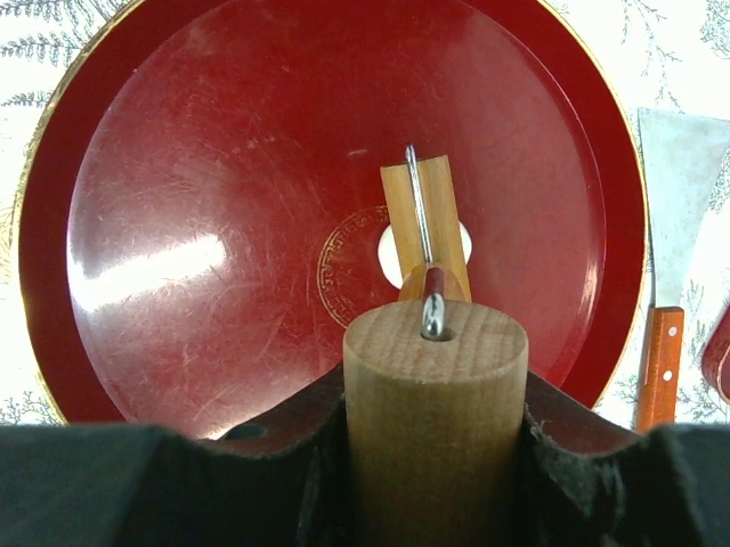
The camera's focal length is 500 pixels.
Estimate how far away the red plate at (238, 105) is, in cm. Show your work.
Real size ~ 29.6 cm
Edge pixels: (21, 218), (643, 218)
Apparent size = 643 - 21 = 622 px
Distance = focal length * real size / apparent size = 500 * 29.6 / 622 = 23.8 cm
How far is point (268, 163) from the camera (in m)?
0.227
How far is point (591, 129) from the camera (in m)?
0.277
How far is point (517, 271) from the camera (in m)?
0.285
